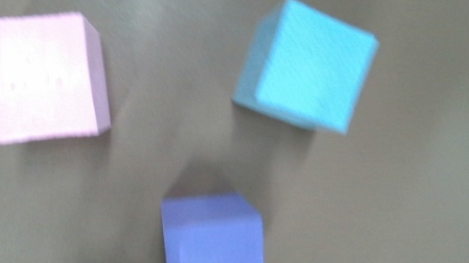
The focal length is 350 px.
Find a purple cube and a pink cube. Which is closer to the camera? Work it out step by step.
Purple cube: at (214, 257), depth ~ 20.7 cm
Pink cube: at (34, 77), depth ~ 17.9 cm
Depths: 17.9 < 20.7
Closer to the camera: pink cube
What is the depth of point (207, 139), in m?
0.26
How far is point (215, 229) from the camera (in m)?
0.20
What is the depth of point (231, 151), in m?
0.26
